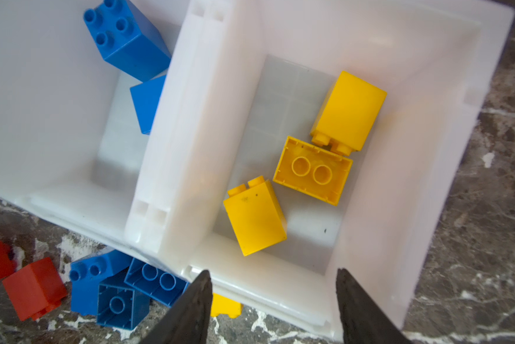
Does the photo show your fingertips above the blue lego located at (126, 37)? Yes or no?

no

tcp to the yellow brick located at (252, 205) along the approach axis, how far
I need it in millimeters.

46 millimeters

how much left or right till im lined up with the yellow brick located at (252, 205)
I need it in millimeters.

left by 12 millimeters

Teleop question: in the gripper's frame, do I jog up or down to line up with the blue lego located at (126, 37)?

up

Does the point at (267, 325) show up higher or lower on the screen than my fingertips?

lower

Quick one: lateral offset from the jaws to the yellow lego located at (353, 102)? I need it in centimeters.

right by 5.3 centimeters

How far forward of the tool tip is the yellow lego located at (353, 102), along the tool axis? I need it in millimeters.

67 millimeters

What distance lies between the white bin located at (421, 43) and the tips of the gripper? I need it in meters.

0.129 meters

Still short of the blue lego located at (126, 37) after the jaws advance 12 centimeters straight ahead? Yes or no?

no

